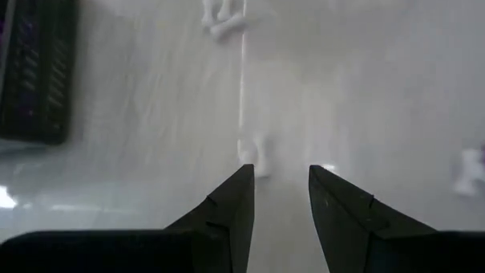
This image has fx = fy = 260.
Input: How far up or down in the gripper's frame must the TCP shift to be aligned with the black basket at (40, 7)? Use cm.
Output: 7.1 up
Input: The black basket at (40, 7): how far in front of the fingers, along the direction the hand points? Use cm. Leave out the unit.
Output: 6.4
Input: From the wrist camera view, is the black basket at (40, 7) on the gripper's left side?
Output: yes
